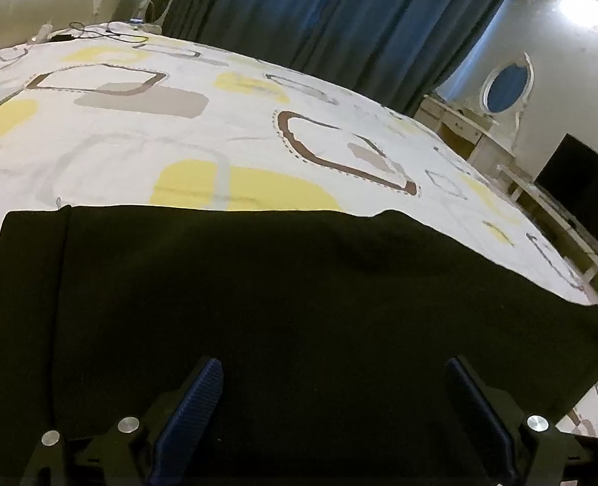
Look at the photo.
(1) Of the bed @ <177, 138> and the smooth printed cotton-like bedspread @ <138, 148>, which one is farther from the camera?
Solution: The bed.
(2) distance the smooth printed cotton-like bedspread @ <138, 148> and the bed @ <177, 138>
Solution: About 6 centimetres.
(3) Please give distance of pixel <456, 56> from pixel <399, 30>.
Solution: About 76 centimetres.
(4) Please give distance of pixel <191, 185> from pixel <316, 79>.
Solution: About 138 centimetres.
